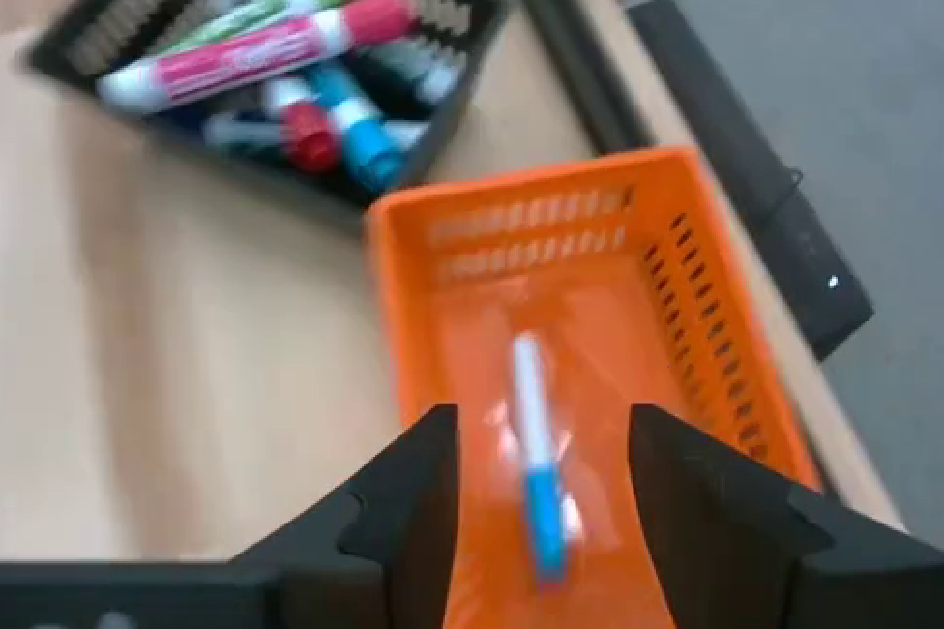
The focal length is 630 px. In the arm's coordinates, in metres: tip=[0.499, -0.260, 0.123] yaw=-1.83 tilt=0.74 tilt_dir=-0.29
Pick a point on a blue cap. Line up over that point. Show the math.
Blue cap: pixel (546, 523)
Where the gripper would land: (504, 499)
Error right in the image: about 0.014 m
Error up in the image: about -0.009 m
Image right, in the arm's axes = (cos(yaw), sin(yaw)) = (cos(-1.83), sin(-1.83)) = (-0.256, -0.967)
Image up, in the arm's axes = (-sin(yaw), cos(yaw)) = (0.967, -0.256)
Move = error right * image right + error up * image up = 0.014 * (-0.256, -0.967) + (-0.009) * (0.967, -0.256) = (-0.012, -0.011) m
Goal = tip + move = (0.499, -0.260) + (-0.012, -0.011) = (0.487, -0.271) m
Distance to move = sqrt((-0.012)^2 + (-0.011)^2) = 0.016 m
Lined up to begin with (within 0.02 m)? 0.016 < 0.02, so yes
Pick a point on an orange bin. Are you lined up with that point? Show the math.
Orange bin: pixel (552, 353)
Where the gripper would land: (504, 499)
Error right in the image: about 0.020 m
Error up in the image: about 0.055 m
Image right, in the arm's axes = (cos(yaw), sin(yaw)) = (cos(-1.83), sin(-1.83)) = (-0.256, -0.967)
Image up, in the arm's axes = (-sin(yaw), cos(yaw)) = (0.967, -0.256)
Move = error right * image right + error up * image up = 0.020 * (-0.256, -0.967) + 0.055 * (0.967, -0.256) = (0.048, -0.033) m
Goal = tip + move = (0.499, -0.260) + (0.048, -0.033) = (0.547, -0.293) m
Distance to move = sqrt(0.048^2 + (-0.033)^2) = 0.058 m
Lined up (within 0.02 m)? 0.058 >= 0.02, so no
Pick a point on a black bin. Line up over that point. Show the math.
Black bin: pixel (281, 72)
Where the gripper would land: (504, 499)
Error right in the image: about -0.088 m
Error up in the image: about 0.158 m
Image right, in the arm's axes = (cos(yaw), sin(yaw)) = (cos(-1.83), sin(-1.83)) = (-0.256, -0.967)
Image up, in the arm's axes = (-sin(yaw), cos(yaw)) = (0.967, -0.256)
Move = error right * image right + error up * image up = -0.088 * (-0.256, -0.967) + 0.158 * (0.967, -0.256) = (0.175, 0.045) m
Goal = tip + move = (0.499, -0.260) + (0.175, 0.045) = (0.674, -0.215) m
Distance to move = sqrt(0.175^2 + 0.045^2) = 0.181 m
Lined up to begin with (within 0.02 m)? 0.181 >= 0.02, so no
